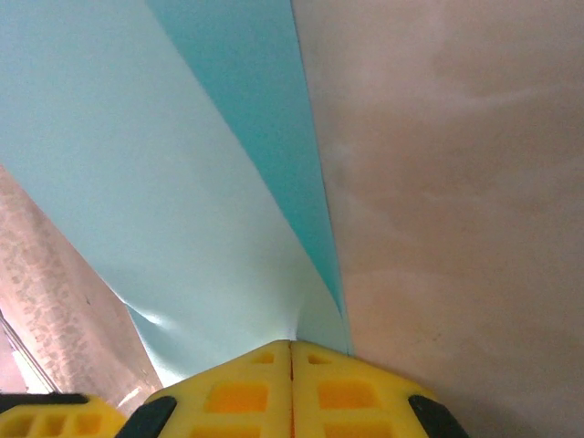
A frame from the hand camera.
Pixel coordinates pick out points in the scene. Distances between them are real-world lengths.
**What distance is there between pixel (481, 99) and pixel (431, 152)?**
1.0 cm

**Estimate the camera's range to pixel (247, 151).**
7.8 cm

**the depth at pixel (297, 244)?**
7.9 cm

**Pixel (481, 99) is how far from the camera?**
4.8 cm

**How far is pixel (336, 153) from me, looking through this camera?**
6.6 cm

